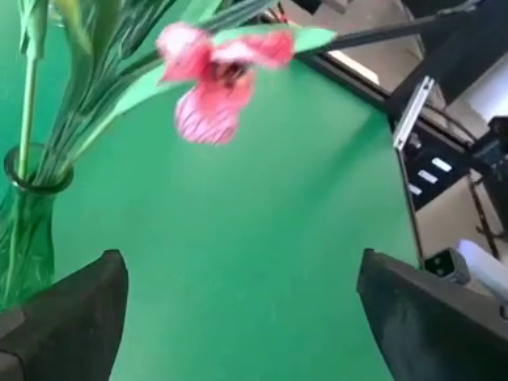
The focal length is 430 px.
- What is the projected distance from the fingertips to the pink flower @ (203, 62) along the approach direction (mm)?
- around 19 mm
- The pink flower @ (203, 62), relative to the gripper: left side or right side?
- left
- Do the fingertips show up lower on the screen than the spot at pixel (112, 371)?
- no
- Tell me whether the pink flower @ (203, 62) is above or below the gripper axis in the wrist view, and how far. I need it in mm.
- up 50 mm
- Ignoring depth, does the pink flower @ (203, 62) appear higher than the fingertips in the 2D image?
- yes
